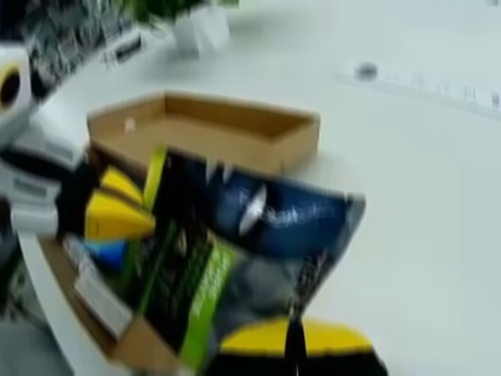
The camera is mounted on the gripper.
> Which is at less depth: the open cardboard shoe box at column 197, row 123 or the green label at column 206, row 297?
the green label
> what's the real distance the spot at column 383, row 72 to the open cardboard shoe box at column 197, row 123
0.305 m
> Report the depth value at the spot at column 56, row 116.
0.958 m
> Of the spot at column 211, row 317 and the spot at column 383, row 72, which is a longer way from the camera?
the spot at column 383, row 72
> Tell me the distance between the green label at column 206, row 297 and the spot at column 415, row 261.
0.187 m
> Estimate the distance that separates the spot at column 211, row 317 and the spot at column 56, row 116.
1.169 m
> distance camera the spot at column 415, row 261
0.226 m
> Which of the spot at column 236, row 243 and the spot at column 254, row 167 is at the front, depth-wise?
the spot at column 236, row 243
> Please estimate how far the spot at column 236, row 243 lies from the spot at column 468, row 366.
0.210 m
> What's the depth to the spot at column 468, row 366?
0.152 m
